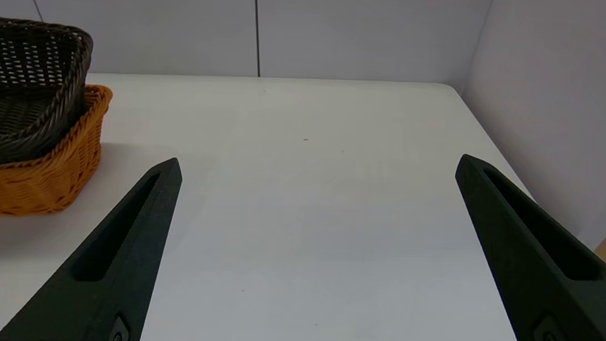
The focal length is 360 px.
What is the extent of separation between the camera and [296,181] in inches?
17.25

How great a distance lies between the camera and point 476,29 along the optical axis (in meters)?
0.625

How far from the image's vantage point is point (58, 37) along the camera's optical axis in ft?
1.418

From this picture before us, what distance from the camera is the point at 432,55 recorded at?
0.655m

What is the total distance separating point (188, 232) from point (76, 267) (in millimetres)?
303

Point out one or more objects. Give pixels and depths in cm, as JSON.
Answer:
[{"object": "orange basket", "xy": [21, 186], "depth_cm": 32.4}]

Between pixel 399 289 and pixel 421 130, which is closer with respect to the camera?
pixel 399 289

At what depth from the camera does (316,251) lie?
1.155ft

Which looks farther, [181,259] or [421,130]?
[421,130]

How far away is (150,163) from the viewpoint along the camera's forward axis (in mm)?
460

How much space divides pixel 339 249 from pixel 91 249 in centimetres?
29.5

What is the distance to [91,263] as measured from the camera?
0.080 m

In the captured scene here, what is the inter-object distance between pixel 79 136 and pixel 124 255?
1.161 feet

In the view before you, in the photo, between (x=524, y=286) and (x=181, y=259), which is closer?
(x=524, y=286)

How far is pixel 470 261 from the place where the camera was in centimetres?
35.0

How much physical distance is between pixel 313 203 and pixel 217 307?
159mm

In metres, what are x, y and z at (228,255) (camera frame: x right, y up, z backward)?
(-0.073, -0.083, -0.346)

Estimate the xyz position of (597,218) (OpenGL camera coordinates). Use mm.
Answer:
(295, -49, -374)
